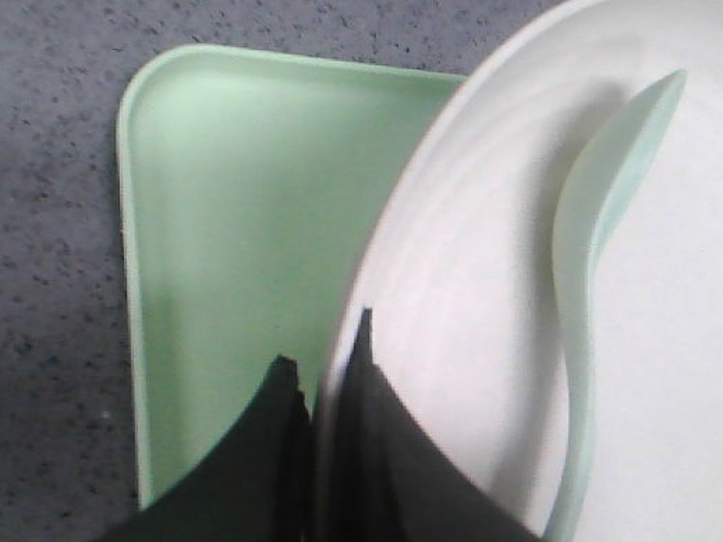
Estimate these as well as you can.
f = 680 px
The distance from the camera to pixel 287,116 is 0.246 m.
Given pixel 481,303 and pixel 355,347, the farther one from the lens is pixel 481,303.
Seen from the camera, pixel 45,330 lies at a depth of 0.194 m.
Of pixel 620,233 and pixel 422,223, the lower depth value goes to pixel 422,223.
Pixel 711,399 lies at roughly 0.203 m from the camera.
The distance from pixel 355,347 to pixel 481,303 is 0.054 m.
